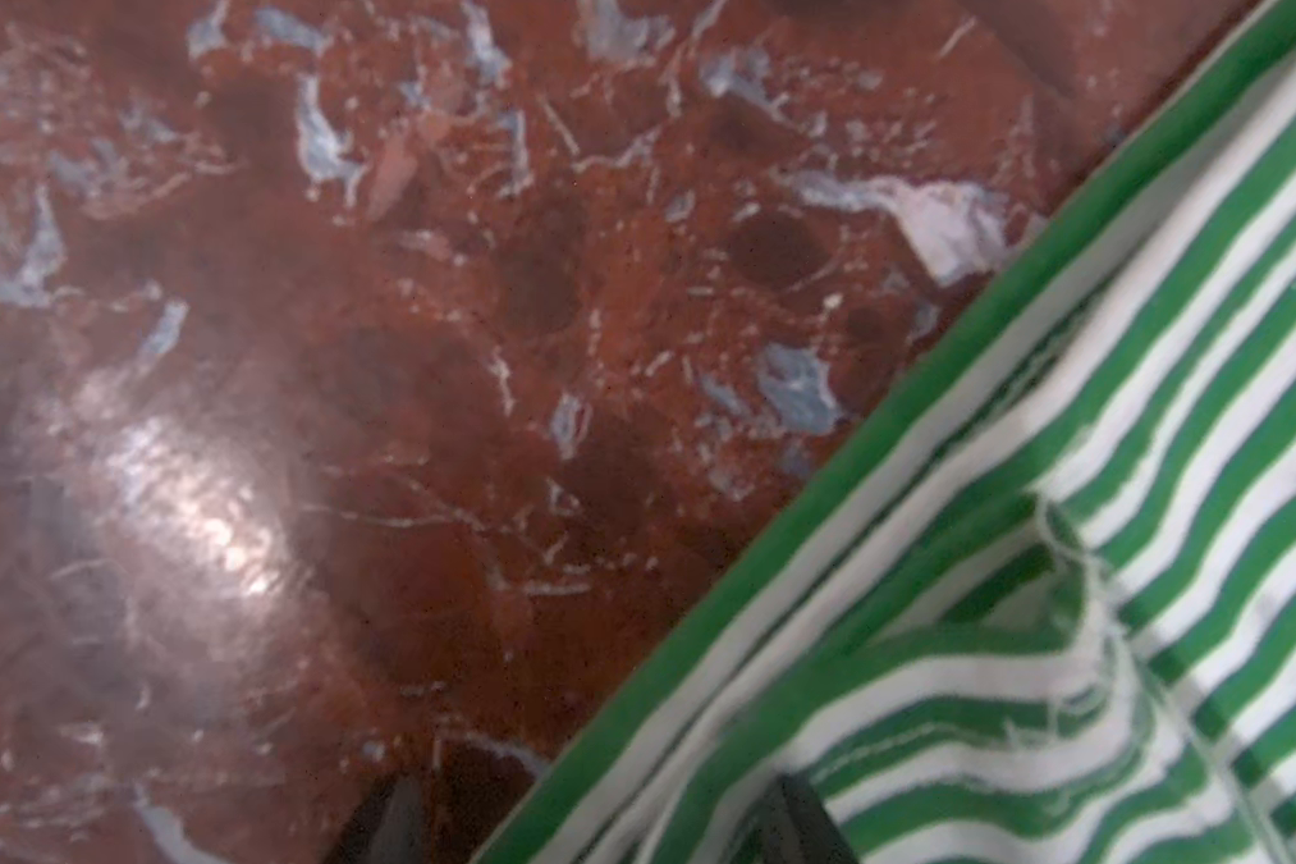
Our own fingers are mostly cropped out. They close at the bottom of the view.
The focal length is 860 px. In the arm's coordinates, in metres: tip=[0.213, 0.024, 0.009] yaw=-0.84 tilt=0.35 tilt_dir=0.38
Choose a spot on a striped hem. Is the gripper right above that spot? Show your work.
Striped hem: pixel (705, 773)
Spot straight below the gripper: (592, 832)
Gap right in the picture ≈ 0.012 m
Gap up in the picture ≈ 0.006 m
Picture right, in the arm's axes = (cos(yaw), sin(yaw)) = (cos(-0.84), sin(-0.84)) = (0.667, -0.745)
Picture up, in the arm's axes = (-sin(yaw), cos(yaw)) = (0.745, 0.667)
Move = gap right × picture right + gap up × picture up = 0.012 × (0.667, -0.745) + 0.006 × (0.745, 0.667) = (0.012, -0.005) m
Target = tip + move = (0.213, 0.024) + (0.012, -0.005) = (0.225, 0.019) m
Distance to move = √(0.012² + (-0.005)²) = 0.013 m
Lined up (within 0.02 m)? 0.013 < 0.02, so yes
